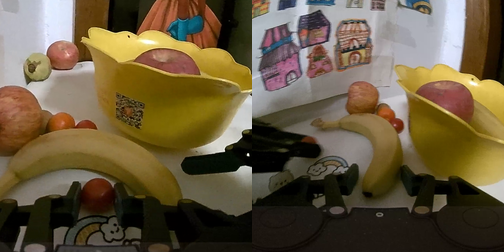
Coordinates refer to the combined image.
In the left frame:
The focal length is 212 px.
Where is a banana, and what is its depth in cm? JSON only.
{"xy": [95, 149], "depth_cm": 17.6}
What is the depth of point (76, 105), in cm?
29.8
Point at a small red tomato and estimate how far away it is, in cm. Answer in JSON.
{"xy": [97, 194], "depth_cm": 14.3}
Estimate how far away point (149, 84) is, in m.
0.156
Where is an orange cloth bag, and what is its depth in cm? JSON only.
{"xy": [184, 12], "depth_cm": 72.6}
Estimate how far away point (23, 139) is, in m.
0.181
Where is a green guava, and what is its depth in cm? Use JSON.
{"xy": [37, 66], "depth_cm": 34.2}
